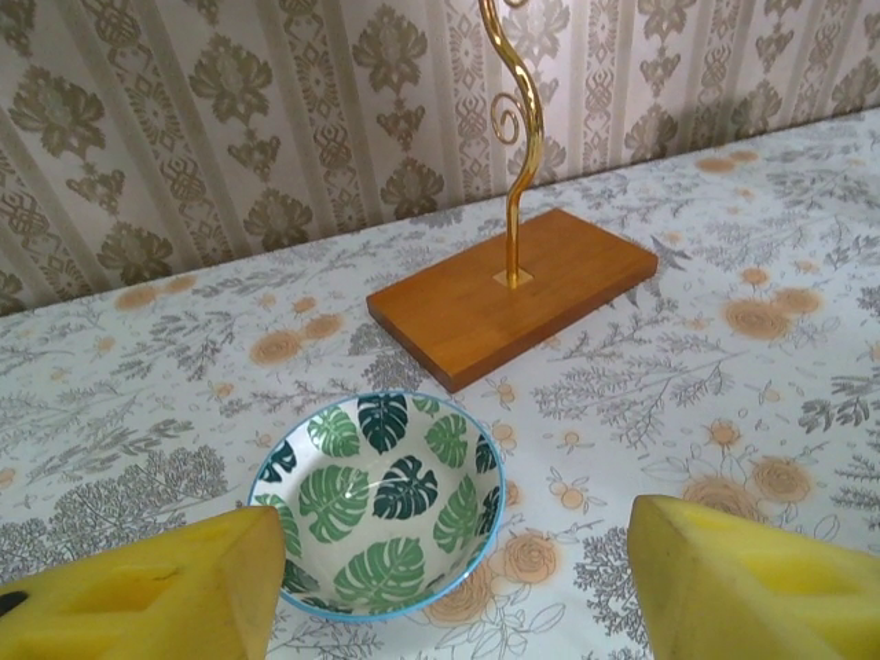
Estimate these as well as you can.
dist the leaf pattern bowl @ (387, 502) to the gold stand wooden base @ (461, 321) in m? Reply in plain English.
It's about 0.152 m.
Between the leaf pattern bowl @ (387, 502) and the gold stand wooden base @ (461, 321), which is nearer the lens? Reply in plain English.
The nearer one is the leaf pattern bowl.
